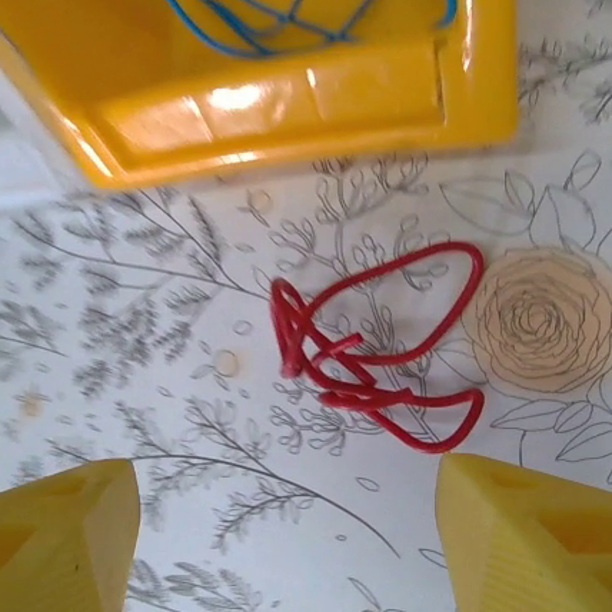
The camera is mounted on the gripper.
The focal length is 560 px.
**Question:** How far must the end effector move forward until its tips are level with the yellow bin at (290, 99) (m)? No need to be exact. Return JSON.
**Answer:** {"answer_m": 0.07}

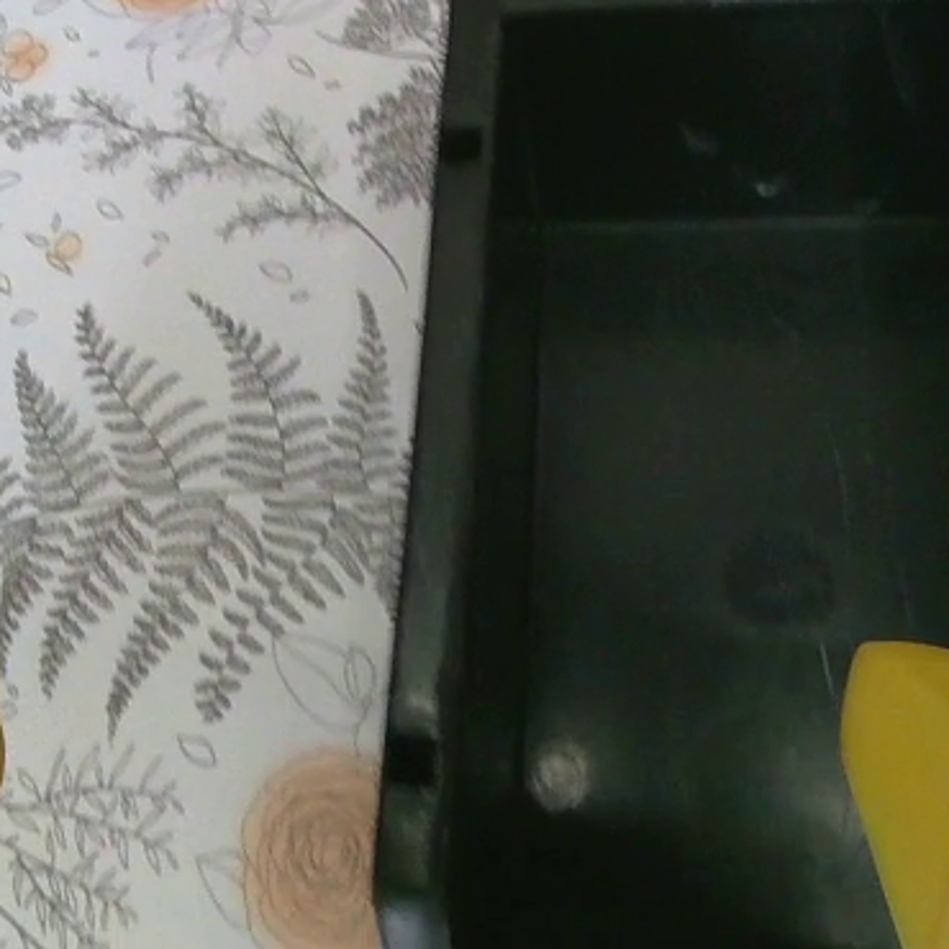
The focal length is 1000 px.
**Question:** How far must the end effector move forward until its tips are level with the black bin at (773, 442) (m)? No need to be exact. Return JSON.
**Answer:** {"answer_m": 0.11}

